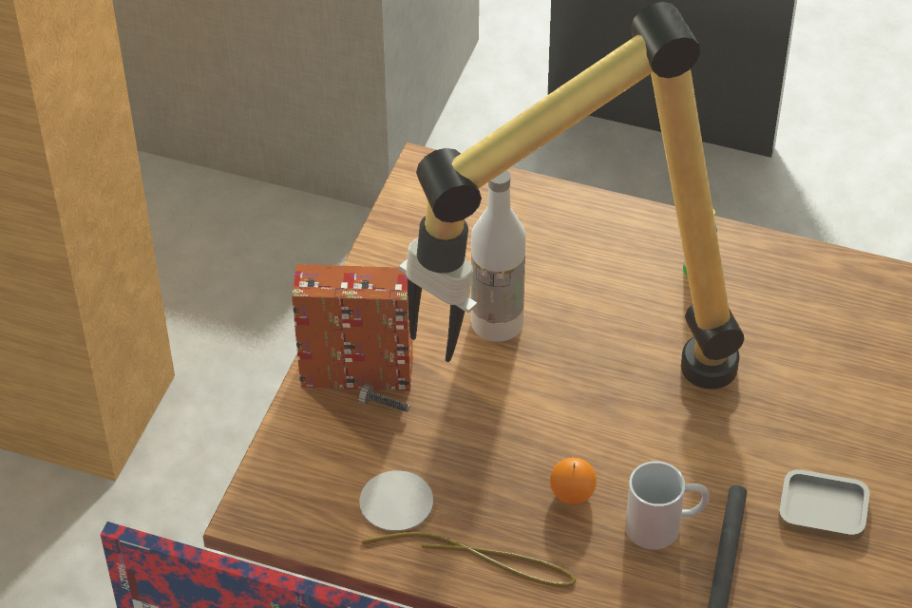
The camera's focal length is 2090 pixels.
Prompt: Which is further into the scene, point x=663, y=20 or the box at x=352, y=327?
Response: the box at x=352, y=327

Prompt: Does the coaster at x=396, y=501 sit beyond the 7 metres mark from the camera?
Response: no

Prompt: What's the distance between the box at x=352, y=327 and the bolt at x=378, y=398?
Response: 0.13 metres

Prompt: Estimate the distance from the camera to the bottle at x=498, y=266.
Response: 2.91 metres

